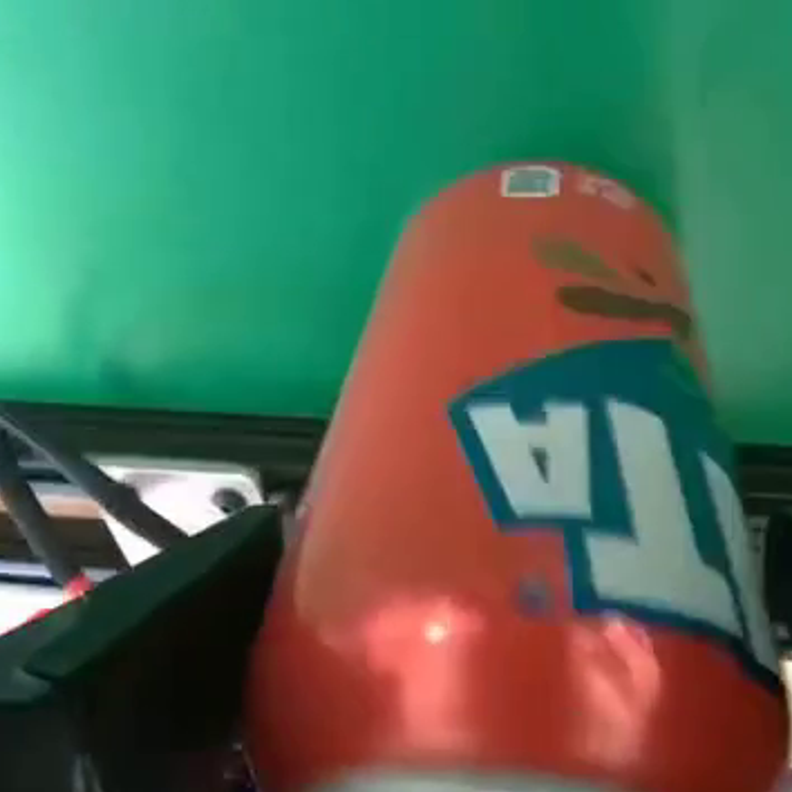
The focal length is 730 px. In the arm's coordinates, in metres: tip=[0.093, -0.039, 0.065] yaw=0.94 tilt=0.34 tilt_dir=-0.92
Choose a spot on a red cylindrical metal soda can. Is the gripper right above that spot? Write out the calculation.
Red cylindrical metal soda can: at (513, 652)
Spot straight below the gripper: (539, 292)
Offset right in the image: about -0.001 m
Offset up in the image: about 0.029 m (as if seen from straight overhead; perspective puts the point's pixel below the landing spot)
Image right, in the arm's axes = (cos(yaw), sin(yaw)) = (cos(0.94), sin(0.94)) = (0.590, 0.808)
Image up, in the arm's axes = (-sin(yaw), cos(yaw)) = (-0.808, 0.590)
Move = offset right * image right + offset up * image up = -0.001 * (0.590, 0.808) + 0.029 * (-0.808, 0.590) = (-0.024, 0.016) m
Goal = tip + move = (0.093, -0.039) + (-0.024, 0.016) = (0.069, -0.023) m
Distance to move = sqrt((-0.024)^2 + 0.016^2) = 0.029 m
Lined up (within 0.02 m)? 0.029 >= 0.02, so no
